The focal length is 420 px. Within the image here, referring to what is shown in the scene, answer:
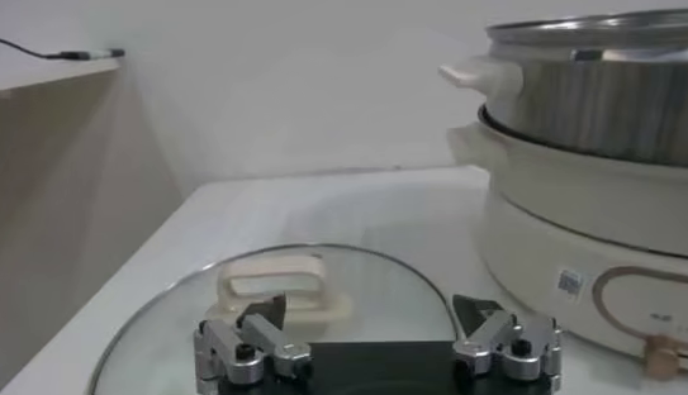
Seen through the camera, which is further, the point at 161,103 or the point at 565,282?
the point at 161,103

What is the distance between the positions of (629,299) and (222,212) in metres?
0.483

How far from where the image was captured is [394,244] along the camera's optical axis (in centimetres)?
46.7

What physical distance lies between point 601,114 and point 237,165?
1.846 ft

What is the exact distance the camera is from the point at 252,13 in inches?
23.84

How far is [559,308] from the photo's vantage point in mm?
307

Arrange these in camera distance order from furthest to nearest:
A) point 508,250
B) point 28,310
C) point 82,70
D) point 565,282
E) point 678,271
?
point 28,310, point 82,70, point 508,250, point 565,282, point 678,271

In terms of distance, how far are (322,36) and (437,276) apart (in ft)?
1.301

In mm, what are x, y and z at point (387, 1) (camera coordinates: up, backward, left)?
(277, -592, -61)

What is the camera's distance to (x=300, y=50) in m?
0.622

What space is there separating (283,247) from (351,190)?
0.592 feet

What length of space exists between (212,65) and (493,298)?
51.8cm

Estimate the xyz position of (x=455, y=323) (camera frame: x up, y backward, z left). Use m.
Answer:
(-0.101, -0.331, -0.090)

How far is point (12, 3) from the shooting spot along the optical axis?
0.613m

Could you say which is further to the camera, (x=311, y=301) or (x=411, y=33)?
(x=411, y=33)

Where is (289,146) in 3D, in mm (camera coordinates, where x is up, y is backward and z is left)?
(83, -682, 89)

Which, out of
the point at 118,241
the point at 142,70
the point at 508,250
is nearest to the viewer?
the point at 508,250

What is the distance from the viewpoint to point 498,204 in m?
0.350

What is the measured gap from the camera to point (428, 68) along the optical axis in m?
0.625

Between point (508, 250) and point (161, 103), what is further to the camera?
point (161, 103)

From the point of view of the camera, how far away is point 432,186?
24.02 inches

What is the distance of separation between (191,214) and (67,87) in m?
0.302

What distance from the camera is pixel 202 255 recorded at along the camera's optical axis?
1.577 ft
